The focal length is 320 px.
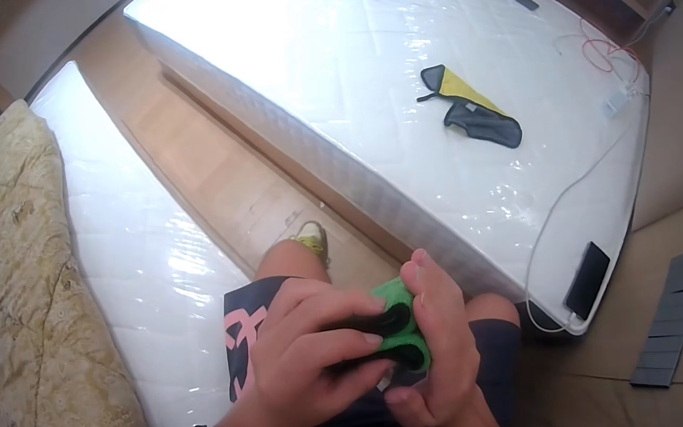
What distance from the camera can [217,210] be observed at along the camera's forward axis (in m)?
1.21

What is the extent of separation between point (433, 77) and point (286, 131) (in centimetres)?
39.5

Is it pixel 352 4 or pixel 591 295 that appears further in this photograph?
pixel 352 4

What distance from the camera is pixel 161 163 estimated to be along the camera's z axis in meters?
1.30

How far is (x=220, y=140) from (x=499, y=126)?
3.676ft

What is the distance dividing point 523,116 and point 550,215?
0.842ft

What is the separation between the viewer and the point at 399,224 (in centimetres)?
75.1

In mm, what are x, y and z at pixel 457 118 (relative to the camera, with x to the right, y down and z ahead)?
(255, -213, 666)

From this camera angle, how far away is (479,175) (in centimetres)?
64.1

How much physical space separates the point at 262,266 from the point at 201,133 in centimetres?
104.4

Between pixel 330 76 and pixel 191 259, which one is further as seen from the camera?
pixel 330 76

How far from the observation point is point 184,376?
50.9 cm

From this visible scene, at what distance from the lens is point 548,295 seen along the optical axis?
1.772 feet

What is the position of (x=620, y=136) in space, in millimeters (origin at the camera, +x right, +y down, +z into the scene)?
(821, -238, 672)

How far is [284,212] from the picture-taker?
3.876 feet

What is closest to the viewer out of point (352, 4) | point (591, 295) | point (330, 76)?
point (591, 295)

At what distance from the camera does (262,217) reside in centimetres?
118.1

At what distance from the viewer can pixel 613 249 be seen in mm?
571

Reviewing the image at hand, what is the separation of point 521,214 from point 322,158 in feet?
1.55

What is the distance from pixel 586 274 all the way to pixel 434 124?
0.49m

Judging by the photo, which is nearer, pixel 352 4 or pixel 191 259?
pixel 191 259

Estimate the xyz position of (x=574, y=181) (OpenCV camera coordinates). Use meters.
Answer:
(0.556, -0.081, 0.626)

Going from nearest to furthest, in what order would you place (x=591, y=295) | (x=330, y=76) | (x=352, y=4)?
(x=591, y=295) < (x=330, y=76) < (x=352, y=4)
